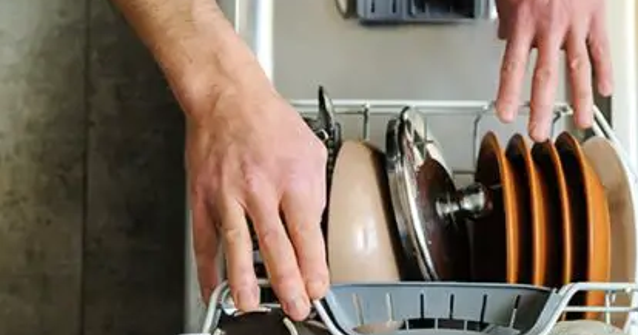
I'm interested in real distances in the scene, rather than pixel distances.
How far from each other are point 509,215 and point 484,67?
349 mm

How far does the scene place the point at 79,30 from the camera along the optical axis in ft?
5.48

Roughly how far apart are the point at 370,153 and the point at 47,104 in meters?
0.65

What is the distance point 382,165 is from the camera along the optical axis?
3.70 feet

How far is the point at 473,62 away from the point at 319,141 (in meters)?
0.44

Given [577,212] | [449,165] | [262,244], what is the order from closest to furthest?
1. [262,244]
2. [577,212]
3. [449,165]

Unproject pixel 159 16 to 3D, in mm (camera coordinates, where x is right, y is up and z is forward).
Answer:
(-118, 112, 1064)

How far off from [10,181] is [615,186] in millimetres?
786

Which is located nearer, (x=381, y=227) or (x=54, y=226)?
(x=381, y=227)

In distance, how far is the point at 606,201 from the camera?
114 cm

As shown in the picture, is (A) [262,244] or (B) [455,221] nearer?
(A) [262,244]

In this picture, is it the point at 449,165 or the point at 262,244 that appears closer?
the point at 262,244

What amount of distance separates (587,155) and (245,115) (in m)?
0.37

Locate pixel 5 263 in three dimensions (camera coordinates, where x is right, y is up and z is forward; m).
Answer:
(-0.36, -0.11, 1.66)

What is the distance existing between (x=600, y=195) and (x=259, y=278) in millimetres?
273

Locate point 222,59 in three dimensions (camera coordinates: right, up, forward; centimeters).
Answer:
(-7, 8, 103)

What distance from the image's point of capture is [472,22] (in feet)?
4.72

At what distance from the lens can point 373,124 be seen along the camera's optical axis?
1416 mm

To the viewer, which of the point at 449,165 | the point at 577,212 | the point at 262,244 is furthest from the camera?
the point at 449,165

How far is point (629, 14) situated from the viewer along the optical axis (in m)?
1.42

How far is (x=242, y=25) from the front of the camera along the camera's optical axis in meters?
1.44

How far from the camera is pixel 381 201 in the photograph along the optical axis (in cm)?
111

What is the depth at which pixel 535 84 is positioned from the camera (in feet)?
3.76
